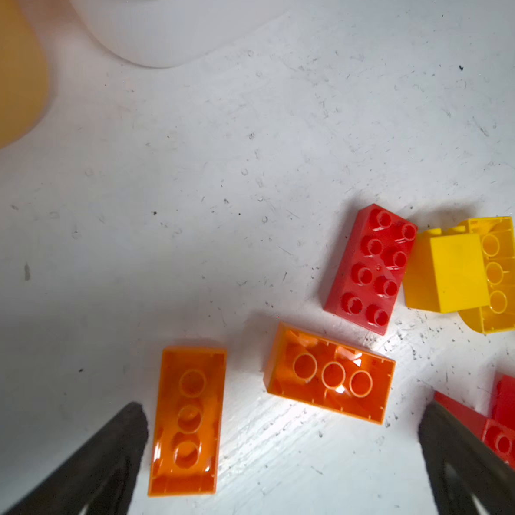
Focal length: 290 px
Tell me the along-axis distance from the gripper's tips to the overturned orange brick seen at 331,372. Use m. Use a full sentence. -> The remaining forward travel before the fingers are even with the overturned orange brick seen at 331,372 is 0.051 m.
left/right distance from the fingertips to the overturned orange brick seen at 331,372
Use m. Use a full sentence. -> The lateral offset of the overturned orange brick seen at 331,372 from the gripper fingertips is 0.028 m to the right.
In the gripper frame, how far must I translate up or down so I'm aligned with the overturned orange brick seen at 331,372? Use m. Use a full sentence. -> The up/down move of the end effector in its own frame that lines it up with the overturned orange brick seen at 331,372 is 0.039 m down.
